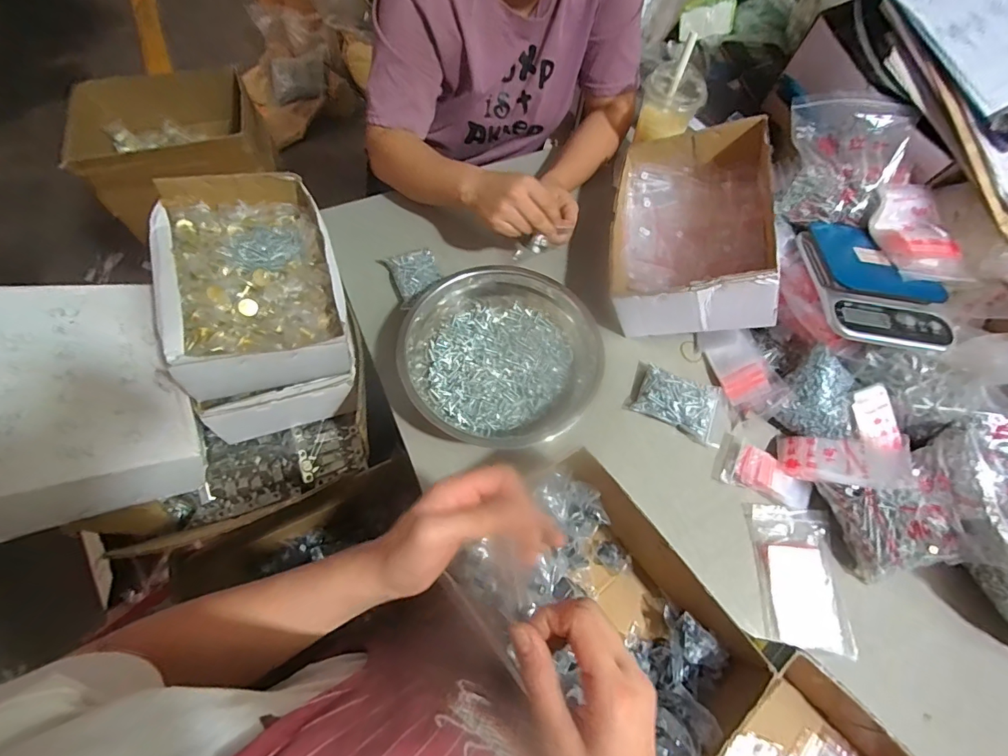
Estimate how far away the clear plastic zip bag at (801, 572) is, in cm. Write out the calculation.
Endpoints: (746, 505), (854, 659)
True size ≈ 22.0 cm
Size in the image = √((854 − 746)² + (659 − 505)²) = 188 px
Focal length ≈ 440 px
Depth = focal length × true size / size in the image = 440 × 22.0 / 188 = 51.5 cm
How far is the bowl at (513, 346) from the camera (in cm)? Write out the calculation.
Endpoints: (395, 357), (604, 357)
True size ≈ 27.8 cm
Size in the image = 604 − 395 = 209 px
Depth = focal length × true size / size in the image = 440 × 27.8 / 209 = 58.5 cm
